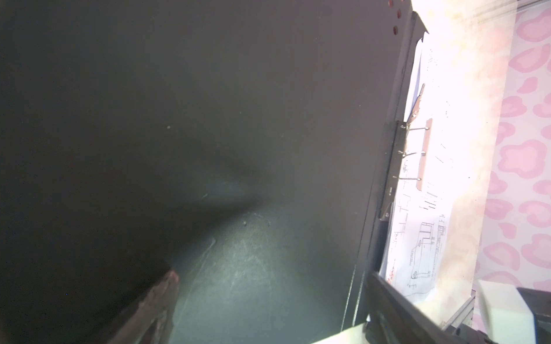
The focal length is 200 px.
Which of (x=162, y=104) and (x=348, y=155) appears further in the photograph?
(x=348, y=155)

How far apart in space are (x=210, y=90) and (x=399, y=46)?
181mm

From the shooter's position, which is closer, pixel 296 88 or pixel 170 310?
pixel 170 310

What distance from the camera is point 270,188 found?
11.5 centimetres

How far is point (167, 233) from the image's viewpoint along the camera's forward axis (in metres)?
0.086

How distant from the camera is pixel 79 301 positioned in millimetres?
71

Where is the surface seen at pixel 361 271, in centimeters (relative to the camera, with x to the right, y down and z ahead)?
(8.0, 8.7, 18.6)

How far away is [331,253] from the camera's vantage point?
0.509 feet

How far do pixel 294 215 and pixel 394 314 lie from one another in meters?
0.067

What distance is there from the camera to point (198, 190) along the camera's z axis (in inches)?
3.62

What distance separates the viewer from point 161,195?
0.083m

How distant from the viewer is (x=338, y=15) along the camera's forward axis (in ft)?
0.429

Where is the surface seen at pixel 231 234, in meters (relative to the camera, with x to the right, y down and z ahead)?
(-0.024, 0.031, 0.104)

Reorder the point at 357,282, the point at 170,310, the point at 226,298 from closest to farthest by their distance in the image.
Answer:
1. the point at 170,310
2. the point at 226,298
3. the point at 357,282

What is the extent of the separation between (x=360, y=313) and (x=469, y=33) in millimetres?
379

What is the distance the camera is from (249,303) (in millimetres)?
116

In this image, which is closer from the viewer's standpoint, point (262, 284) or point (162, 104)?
point (162, 104)

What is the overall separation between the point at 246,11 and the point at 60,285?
0.131 metres

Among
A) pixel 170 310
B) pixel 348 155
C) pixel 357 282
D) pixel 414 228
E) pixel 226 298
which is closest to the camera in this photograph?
pixel 170 310

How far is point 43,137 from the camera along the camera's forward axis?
6.2 cm

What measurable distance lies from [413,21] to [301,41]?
0.151 meters

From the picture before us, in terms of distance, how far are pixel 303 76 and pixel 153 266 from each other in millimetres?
122

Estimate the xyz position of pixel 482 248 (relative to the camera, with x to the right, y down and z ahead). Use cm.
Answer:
(57.2, 19.7, 55.9)
